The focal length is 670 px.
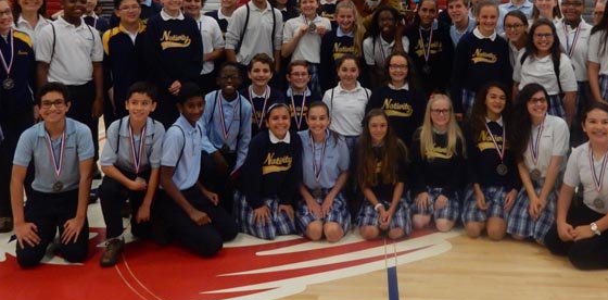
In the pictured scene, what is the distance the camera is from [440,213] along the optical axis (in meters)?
4.06

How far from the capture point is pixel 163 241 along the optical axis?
3.94 metres

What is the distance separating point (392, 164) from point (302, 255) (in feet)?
2.53

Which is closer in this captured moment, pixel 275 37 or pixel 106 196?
pixel 106 196

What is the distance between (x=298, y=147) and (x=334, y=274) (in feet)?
3.01

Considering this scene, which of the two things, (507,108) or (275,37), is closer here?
(507,108)

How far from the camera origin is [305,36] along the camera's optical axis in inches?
186

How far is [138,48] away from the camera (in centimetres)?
437

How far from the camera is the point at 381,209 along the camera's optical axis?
12.9 ft

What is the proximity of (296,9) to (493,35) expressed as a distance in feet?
5.23

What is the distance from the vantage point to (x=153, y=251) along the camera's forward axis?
385 centimetres

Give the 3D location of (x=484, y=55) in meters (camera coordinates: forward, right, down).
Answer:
(4.19, 1.16, -0.60)

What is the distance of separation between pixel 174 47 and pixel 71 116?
0.81 meters

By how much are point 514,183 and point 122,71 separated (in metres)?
2.58

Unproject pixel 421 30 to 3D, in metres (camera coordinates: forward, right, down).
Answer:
(4.56, 0.81, -0.82)

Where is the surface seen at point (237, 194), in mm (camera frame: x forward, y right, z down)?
(4160, -408, 270)

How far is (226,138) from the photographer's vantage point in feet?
13.9

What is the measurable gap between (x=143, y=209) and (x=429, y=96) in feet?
6.83

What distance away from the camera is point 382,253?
3.71m

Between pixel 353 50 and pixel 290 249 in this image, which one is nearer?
pixel 290 249

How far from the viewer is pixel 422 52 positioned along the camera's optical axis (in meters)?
4.56
